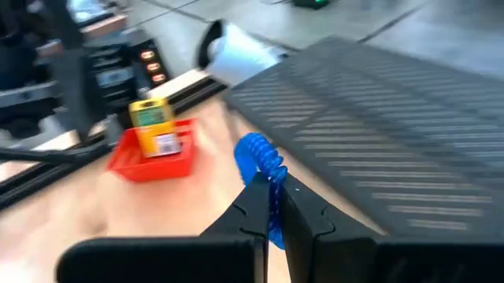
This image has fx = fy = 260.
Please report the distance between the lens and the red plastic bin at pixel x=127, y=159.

50.3 centimetres.

